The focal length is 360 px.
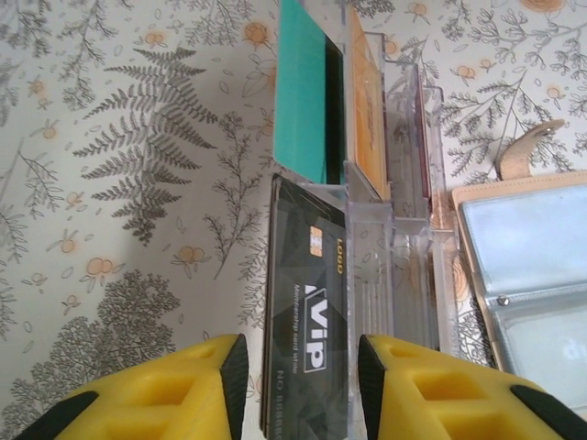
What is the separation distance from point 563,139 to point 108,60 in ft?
1.15

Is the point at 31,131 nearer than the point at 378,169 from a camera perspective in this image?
No

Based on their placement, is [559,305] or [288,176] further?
[559,305]

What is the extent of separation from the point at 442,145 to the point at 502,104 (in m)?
0.06

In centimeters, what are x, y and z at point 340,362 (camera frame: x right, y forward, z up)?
(1.7, 14.0, -5.6)

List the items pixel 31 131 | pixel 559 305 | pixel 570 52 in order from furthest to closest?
1. pixel 570 52
2. pixel 31 131
3. pixel 559 305

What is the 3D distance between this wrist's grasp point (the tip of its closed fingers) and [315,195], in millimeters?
68

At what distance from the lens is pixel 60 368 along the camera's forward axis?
21.5cm

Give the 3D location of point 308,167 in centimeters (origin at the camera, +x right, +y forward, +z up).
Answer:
(0.5, 15.0, 2.2)

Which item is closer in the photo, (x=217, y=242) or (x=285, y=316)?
(x=285, y=316)

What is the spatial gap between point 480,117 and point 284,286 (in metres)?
0.22

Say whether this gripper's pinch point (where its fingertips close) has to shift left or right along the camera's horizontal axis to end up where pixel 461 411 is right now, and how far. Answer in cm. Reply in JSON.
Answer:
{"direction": "right", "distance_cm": 2.5}

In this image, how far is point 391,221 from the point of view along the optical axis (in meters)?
0.18

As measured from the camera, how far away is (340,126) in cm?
17.3

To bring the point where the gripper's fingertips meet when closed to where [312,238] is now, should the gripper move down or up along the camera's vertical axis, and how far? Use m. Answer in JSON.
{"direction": "up", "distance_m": 0.027}

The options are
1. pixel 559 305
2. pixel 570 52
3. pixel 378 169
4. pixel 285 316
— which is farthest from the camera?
pixel 570 52

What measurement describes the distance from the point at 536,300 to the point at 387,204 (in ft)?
0.41

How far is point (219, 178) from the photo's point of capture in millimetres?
250

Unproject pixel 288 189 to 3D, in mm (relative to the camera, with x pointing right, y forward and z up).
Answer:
(-3, 130, 11)

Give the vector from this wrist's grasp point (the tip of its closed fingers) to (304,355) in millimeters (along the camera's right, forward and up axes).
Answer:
(1, 29, -12)

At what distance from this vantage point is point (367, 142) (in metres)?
0.17

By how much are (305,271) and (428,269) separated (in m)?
0.13

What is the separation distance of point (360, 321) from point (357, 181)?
0.337 ft

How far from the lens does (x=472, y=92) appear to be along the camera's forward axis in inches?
10.65

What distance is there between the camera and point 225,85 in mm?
270

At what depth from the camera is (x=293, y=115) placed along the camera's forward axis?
146 millimetres

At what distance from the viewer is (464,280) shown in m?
0.23
